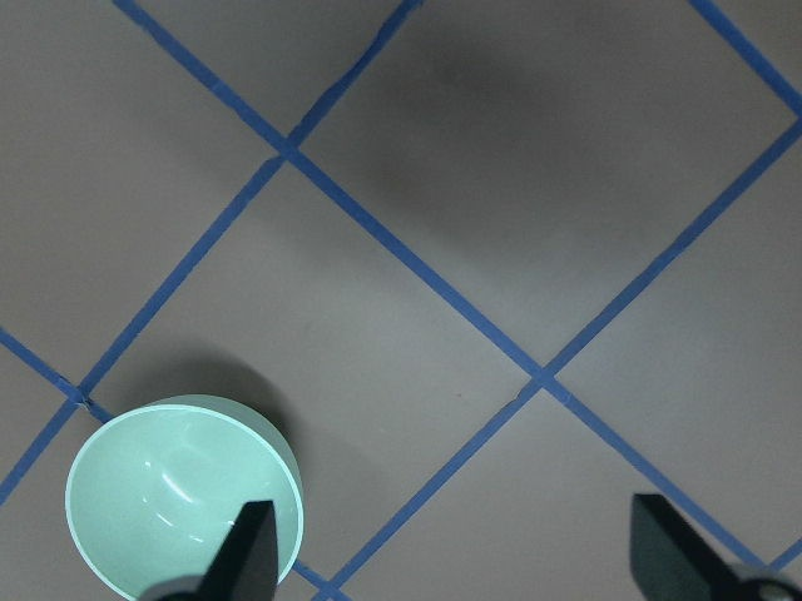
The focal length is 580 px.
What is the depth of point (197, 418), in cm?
40.1
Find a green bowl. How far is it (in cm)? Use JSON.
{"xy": [159, 482], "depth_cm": 40.8}
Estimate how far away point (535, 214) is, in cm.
38.1
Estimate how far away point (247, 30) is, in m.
0.361
